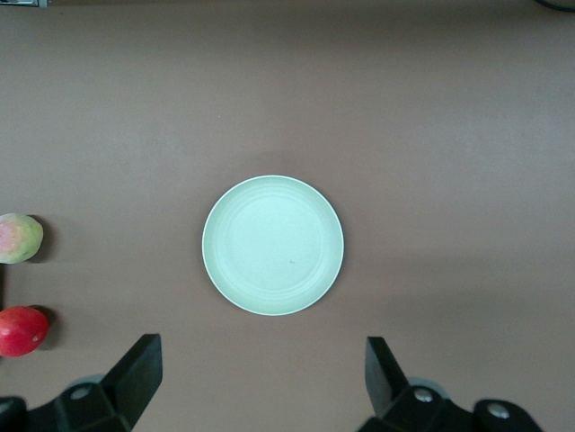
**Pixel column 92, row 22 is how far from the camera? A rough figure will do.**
22 in

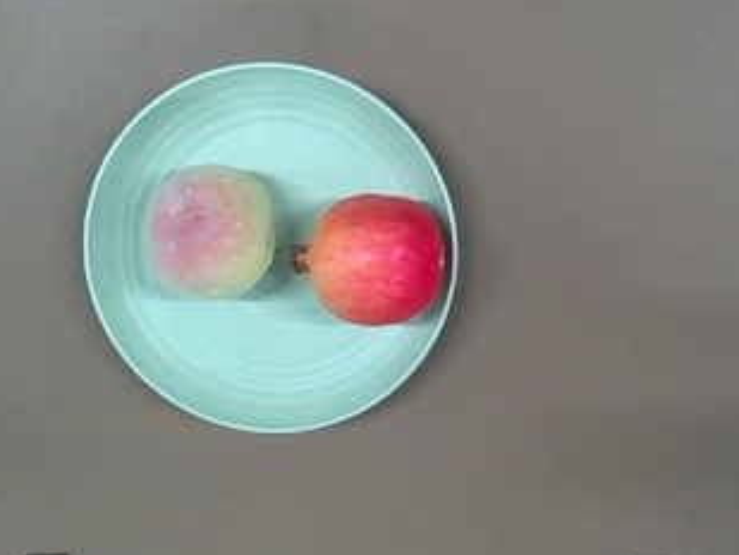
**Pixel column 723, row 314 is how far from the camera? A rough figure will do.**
23 in

